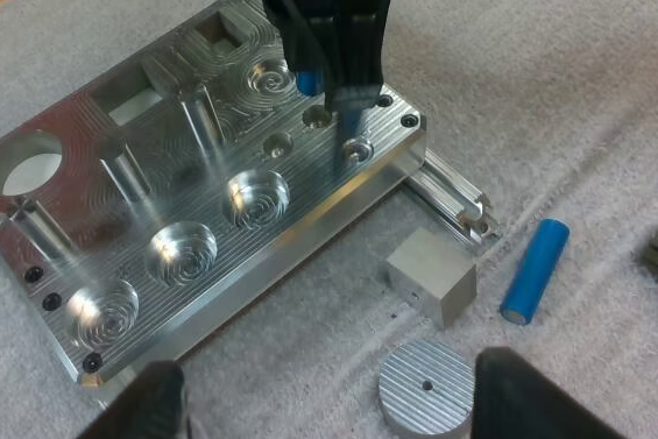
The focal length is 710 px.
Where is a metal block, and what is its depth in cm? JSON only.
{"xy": [431, 271], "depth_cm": 38.7}
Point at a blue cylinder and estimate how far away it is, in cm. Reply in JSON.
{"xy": [539, 260], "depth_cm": 41.0}
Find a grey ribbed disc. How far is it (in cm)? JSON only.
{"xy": [426, 382], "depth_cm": 36.8}
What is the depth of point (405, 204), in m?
0.458
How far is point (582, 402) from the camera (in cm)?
37.9
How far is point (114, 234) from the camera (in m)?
0.407
